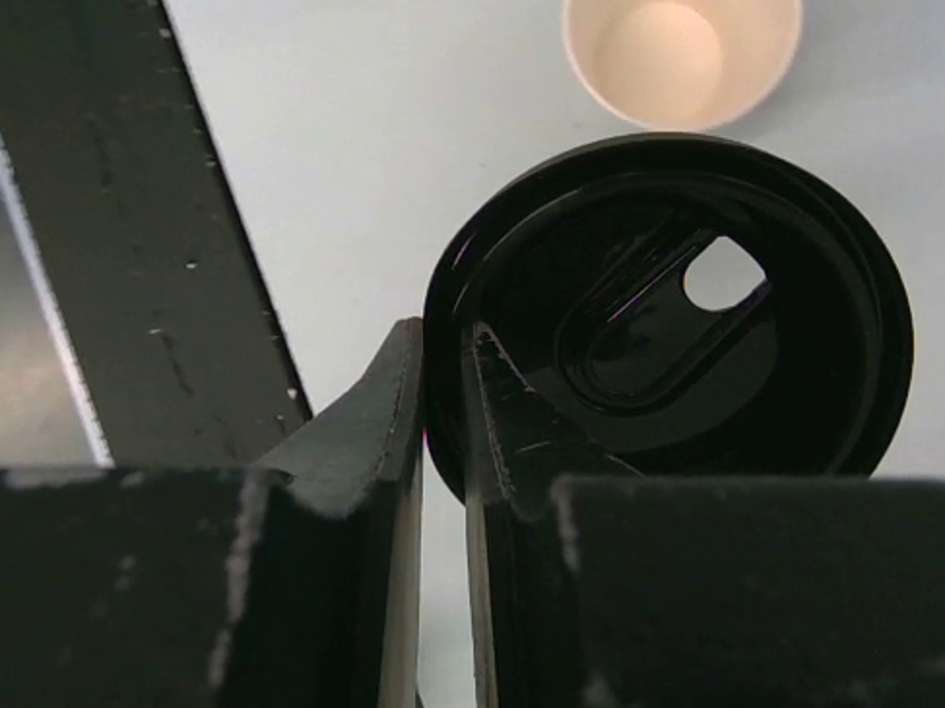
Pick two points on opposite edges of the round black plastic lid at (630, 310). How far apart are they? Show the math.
True span ≈ 8.8 cm
Opposite edges: (424, 323), (905, 294)
Span in pixels = √((905 − 424)² + (323 − 294)²) = 482 px
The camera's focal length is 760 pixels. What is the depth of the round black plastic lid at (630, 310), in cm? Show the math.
Depth = focal length × true span ÷ span in pixels = 760 × 8.8 ÷ 482 = 13.9 cm
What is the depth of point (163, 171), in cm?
42.0
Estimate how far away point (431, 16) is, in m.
0.396
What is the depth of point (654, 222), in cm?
14.8
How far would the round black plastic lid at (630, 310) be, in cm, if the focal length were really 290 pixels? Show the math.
Depth = focal length × true span ÷ span in pixels = 290 × 8.8 ÷ 482 = 5.3 cm
